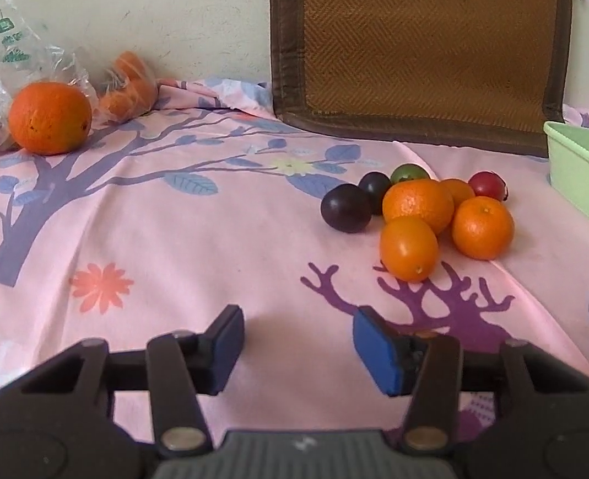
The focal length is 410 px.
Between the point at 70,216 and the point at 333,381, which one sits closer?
the point at 333,381

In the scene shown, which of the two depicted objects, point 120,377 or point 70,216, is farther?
point 70,216

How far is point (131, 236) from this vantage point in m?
0.211

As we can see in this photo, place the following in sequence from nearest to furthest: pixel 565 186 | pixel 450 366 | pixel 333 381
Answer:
pixel 450 366 < pixel 333 381 < pixel 565 186

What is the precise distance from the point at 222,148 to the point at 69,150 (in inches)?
5.13

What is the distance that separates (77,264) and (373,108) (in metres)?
0.360

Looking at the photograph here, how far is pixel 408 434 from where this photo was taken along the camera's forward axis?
0.062 metres

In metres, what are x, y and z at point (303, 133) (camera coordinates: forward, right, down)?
(0.380, 0.009, -0.100)

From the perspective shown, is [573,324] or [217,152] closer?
[573,324]

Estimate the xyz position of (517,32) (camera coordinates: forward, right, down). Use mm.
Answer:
(398, 269, -247)

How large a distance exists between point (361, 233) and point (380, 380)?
129 mm

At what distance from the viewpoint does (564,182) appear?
0.305m

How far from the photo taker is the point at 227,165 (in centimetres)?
29.4

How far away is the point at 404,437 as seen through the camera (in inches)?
2.42

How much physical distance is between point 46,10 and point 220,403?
469mm

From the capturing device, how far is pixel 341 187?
0.228 meters

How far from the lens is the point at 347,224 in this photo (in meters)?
0.226

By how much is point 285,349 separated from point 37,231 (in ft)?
0.522

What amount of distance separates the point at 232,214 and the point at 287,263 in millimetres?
53

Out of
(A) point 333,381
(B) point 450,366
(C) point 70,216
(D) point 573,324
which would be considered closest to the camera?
(B) point 450,366

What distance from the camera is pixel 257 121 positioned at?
393 millimetres

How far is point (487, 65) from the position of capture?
423 millimetres

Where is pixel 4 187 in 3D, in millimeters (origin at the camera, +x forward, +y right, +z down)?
(240, -209, -34)
